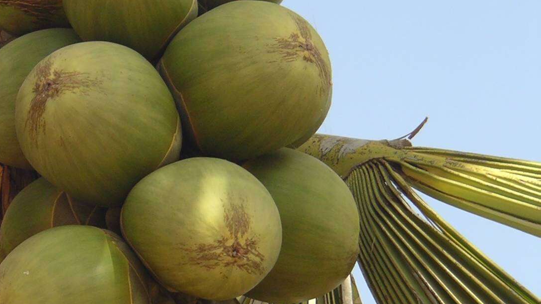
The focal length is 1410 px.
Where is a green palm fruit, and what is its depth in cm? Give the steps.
Location: (248, 80)
Edges: (163, 76), (330, 82)
Size in the image = √((330 − 163)² + (82 − 76)²) = 167 px
Actual size ≈ 12.5 cm
Distance from the camera = focal length × actual size / size in the image = 1410 × 12.5 / 167 = 105.5 cm
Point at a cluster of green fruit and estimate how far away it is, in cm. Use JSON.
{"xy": [157, 122], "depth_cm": 103.3}
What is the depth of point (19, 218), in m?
1.111
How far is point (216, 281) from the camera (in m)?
0.991
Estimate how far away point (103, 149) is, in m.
1.018
